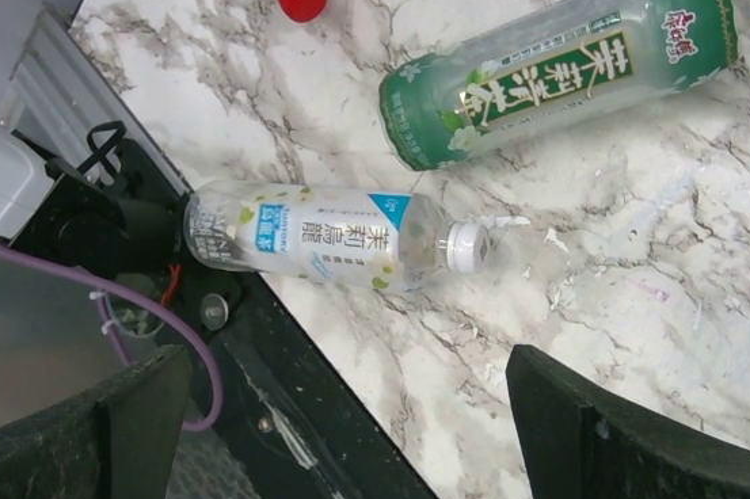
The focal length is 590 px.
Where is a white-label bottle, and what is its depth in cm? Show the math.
Pixel: (341, 236)
Opposite edges: (332, 281), (340, 189)
Apparent span = sqrt((340 - 332)^2 + (281 - 189)^2) = 92 px
Actual span: about 5.7 cm
Distance = focal length * actual span / apparent span = 590 * 5.7 / 92 = 36.6 cm
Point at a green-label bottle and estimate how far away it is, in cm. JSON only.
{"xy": [636, 40], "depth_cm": 27.0}
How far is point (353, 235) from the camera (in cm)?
34.7
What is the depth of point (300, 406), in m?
0.450
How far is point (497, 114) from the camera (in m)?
0.310
